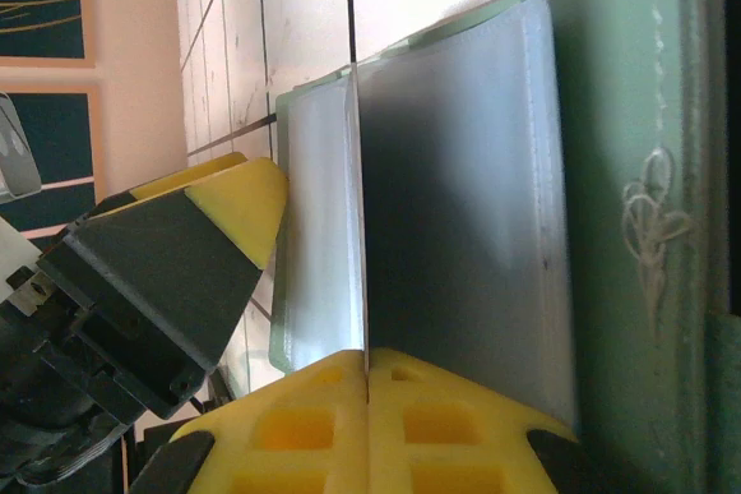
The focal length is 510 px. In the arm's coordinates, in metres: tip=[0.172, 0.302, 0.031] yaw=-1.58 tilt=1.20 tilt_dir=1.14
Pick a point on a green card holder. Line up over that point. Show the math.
Green card holder: pixel (611, 137)
Spot straight below the gripper: (432, 365)
Error right in the image ≈ 0.038 m
Error up in the image ≈ 0.042 m
Image right, in the arm's axes = (cos(yaw), sin(yaw)) = (cos(-1.58), sin(-1.58)) = (-0.009, -1.000)
Image up, in the arm's axes = (-sin(yaw), cos(yaw)) = (1.000, -0.009)
Move = error right · image right + error up · image up = 0.038 · (-0.009, -1.000) + 0.042 · (1.000, -0.009) = (0.042, -0.038) m
Target = tip + move = (0.172, 0.302) + (0.042, -0.038) = (0.214, 0.264) m
Distance to move = √(0.042² + (-0.038)²) = 0.057 m
Lined up to begin with (within 0.02 m)? 0.057 ≥ 0.02, so no
